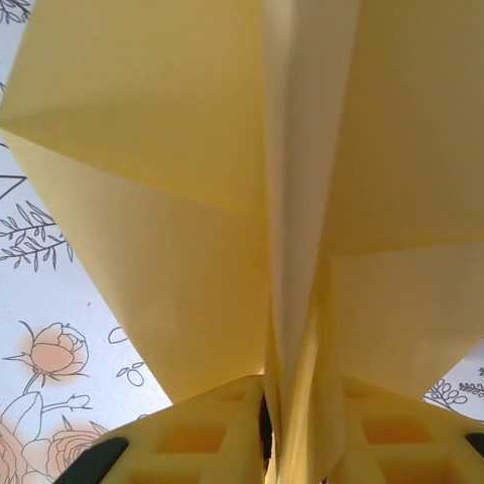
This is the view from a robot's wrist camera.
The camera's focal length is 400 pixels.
**Can you tell me the distance from the gripper's fingers to the plane at (x=296, y=182)?
a: 3.3 centimetres
b: 4.9 centimetres**
b

